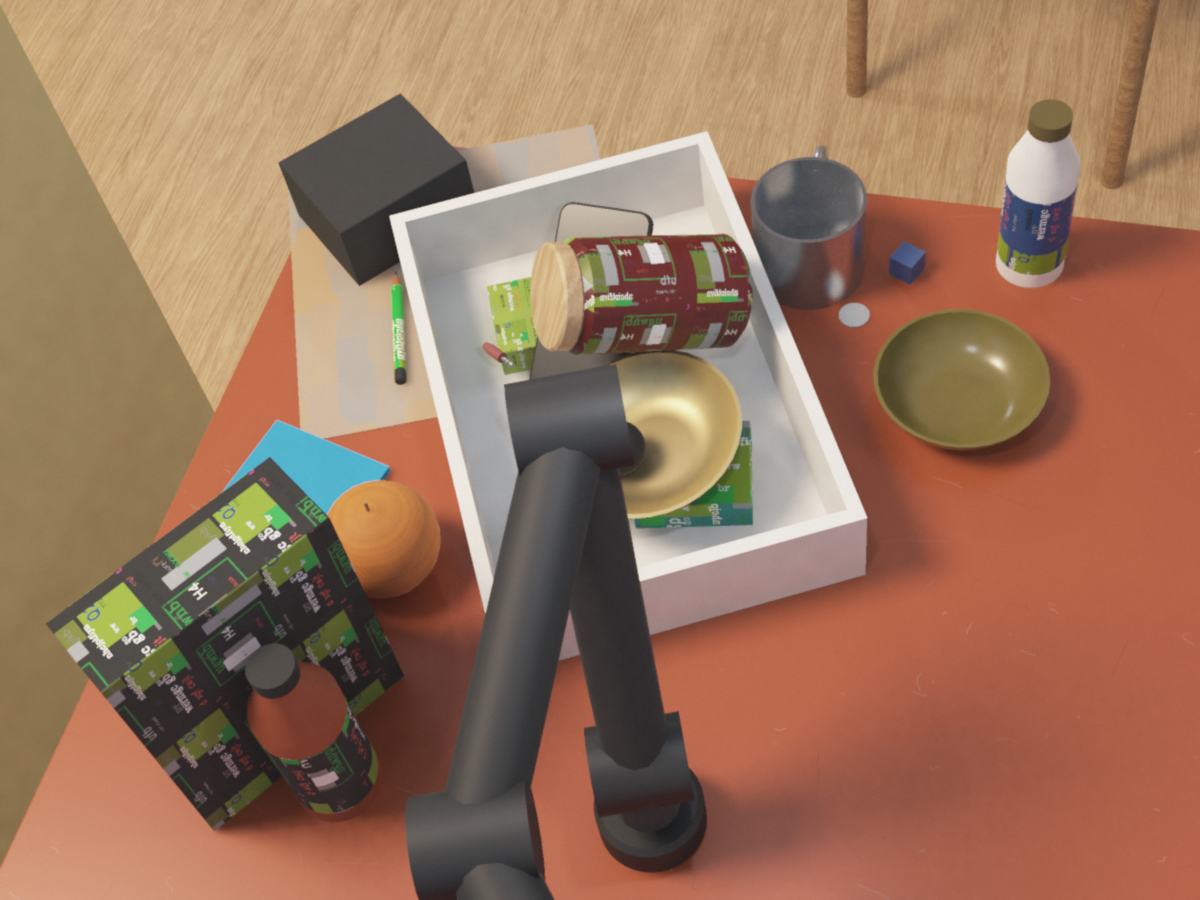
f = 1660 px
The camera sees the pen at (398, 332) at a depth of 4.4 ft.
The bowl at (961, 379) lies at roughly 4.1 ft from the camera.
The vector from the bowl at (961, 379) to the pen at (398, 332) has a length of 1.4 ft.
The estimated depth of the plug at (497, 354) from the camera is 4.1 ft.
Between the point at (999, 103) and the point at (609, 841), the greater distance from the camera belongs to the point at (999, 103).
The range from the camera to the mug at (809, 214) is 4.4 ft.
